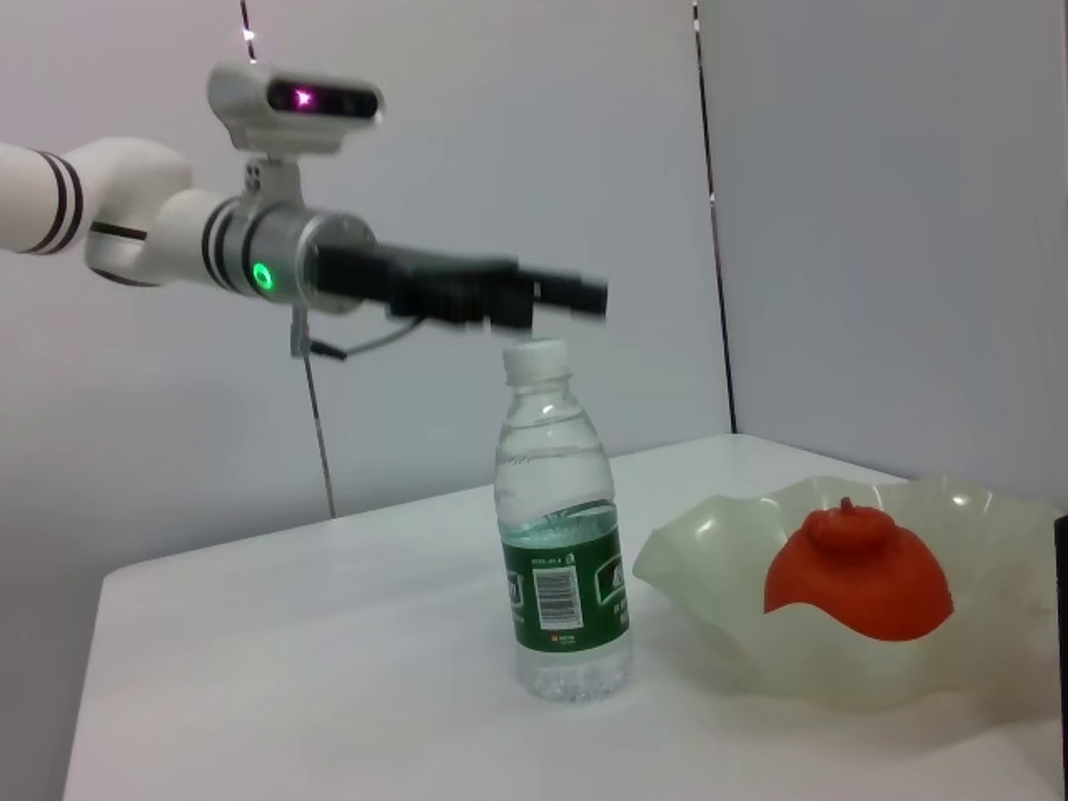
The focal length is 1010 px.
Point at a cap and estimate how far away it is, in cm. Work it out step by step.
Position in the image: (539, 359)
Endpoints: (506, 366), (567, 355)
Size in pixels = √((567 − 506)² + (366 − 355)²) = 62 px
Physical size ≈ 3.0 cm
Depth = focal length × physical size ÷ size in pixels = 1010 × 3.0 ÷ 62 = 48.9 cm
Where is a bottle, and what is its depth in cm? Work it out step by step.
Position in the image: (554, 491)
Endpoints: (536, 341), (579, 701)
Size in pixels = √((579 − 536)² + (701 − 341)²) = 363 px
Physical size ≈ 17.8 cm
Depth = focal length × physical size ÷ size in pixels = 1010 × 17.8 ÷ 363 = 49.5 cm
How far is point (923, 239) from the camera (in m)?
0.737
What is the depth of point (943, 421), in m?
0.754
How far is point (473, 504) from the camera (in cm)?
88.5
